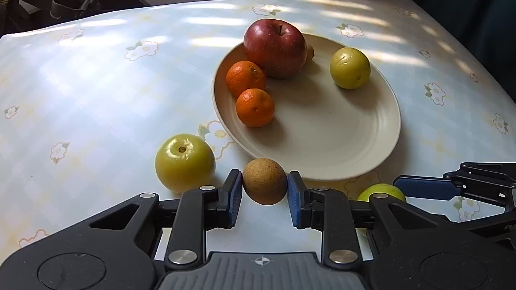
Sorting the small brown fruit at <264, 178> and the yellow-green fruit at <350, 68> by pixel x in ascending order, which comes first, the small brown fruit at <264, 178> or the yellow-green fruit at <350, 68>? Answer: the small brown fruit
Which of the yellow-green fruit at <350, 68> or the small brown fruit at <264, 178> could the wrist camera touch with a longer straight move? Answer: the yellow-green fruit
